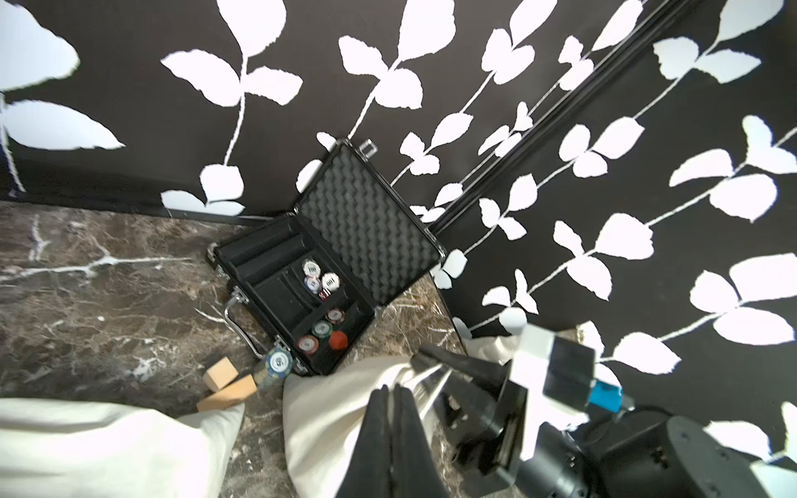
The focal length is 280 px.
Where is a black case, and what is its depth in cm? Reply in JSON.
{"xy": [350, 225], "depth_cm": 61.0}
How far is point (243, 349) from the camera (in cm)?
45.5
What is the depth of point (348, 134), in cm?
55.7
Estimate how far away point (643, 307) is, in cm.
60.9
